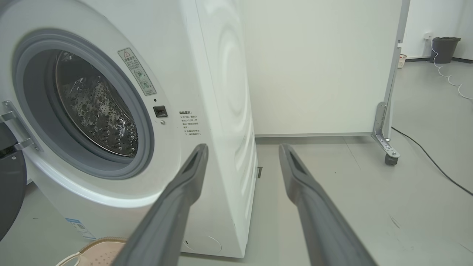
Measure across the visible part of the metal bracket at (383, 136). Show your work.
True size ≈ 20.9 cm
Edges: (376, 109), (388, 155)
Size in pixels = √((388 − 376)² + (155 − 109)²) = 48 px
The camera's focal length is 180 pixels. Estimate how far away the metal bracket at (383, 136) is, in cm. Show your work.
Distance from the camera = focal length × true size / size in pixels = 180 × 20.9 / 48 = 78.4 cm
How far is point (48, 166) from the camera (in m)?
0.444
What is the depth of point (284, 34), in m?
0.710
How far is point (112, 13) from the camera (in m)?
0.233
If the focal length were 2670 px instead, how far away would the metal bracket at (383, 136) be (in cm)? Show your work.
Distance from the camera = focal length × true size / size in pixels = 2670 × 20.9 / 48 = 1162.6 cm
